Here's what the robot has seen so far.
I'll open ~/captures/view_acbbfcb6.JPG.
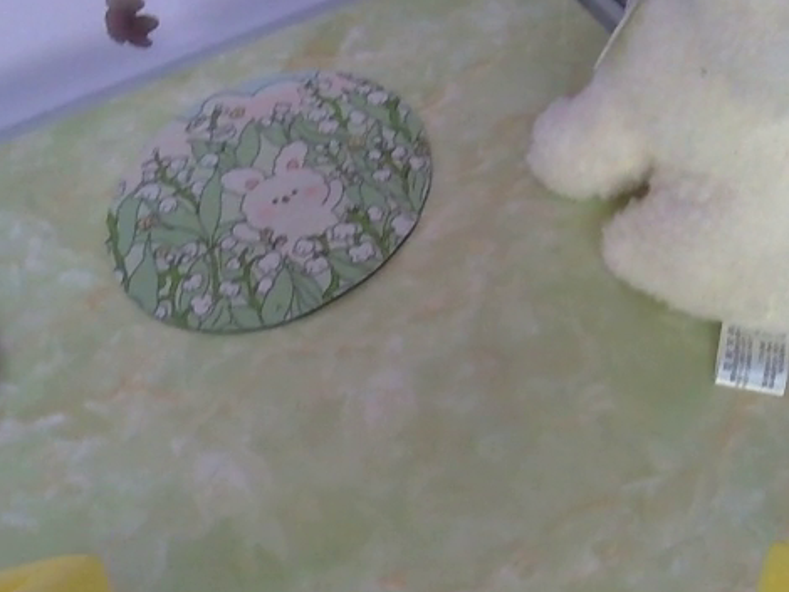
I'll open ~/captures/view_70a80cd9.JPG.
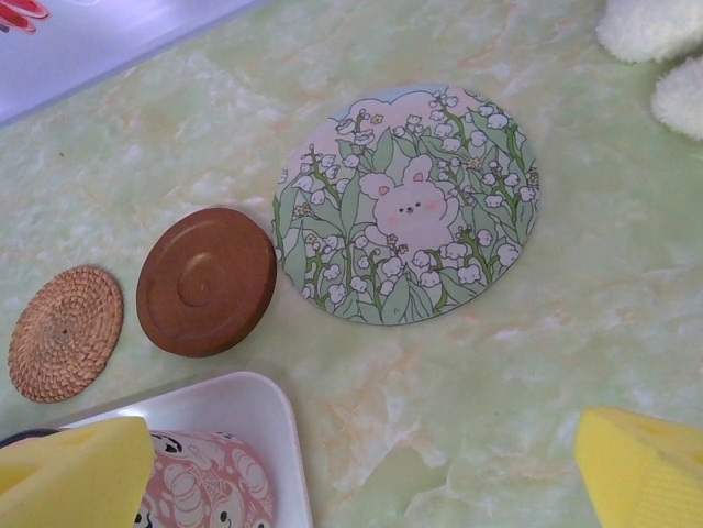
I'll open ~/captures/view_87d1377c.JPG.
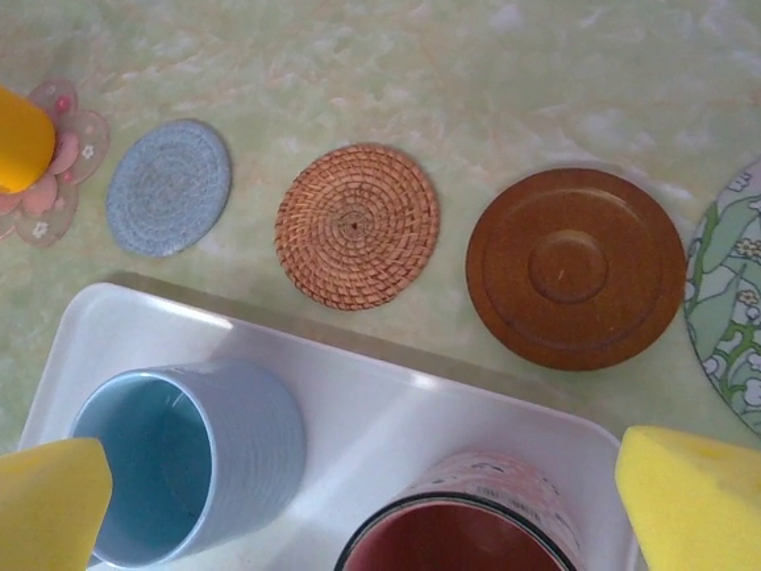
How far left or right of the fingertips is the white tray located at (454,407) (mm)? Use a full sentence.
The horizontal offset in the image from the tool tip to the white tray located at (454,407) is 54 millimetres right.
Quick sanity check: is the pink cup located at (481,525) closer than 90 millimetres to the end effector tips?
no
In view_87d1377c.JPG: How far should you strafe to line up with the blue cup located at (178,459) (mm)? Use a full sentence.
The horizontal offset in the image from the tool tip to the blue cup located at (178,459) is 111 millimetres left.
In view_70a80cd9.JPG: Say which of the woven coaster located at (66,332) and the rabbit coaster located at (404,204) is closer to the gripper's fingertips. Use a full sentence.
Of the rabbit coaster located at (404,204) and the woven coaster located at (66,332), the fingertips are closer to the rabbit coaster.
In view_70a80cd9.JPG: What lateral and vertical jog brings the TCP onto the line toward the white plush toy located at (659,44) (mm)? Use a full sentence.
To point right at the white plush toy located at (659,44), I need to shift 174 millimetres right and 85 millimetres up.
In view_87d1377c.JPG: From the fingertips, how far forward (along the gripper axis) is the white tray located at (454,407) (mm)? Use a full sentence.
Along where the gripper points, the separation between its tips and the white tray located at (454,407) is 151 millimetres.
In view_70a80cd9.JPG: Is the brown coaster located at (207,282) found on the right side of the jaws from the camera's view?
no
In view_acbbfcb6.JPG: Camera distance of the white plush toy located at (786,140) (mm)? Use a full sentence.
From the lens, the white plush toy located at (786,140) is about 204 millimetres away.
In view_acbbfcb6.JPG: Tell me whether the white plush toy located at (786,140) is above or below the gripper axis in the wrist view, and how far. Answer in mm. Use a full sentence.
Aligning the fingers with the white plush toy located at (786,140), as seen in the wrist camera, takes a vertical move of 39 millimetres up.
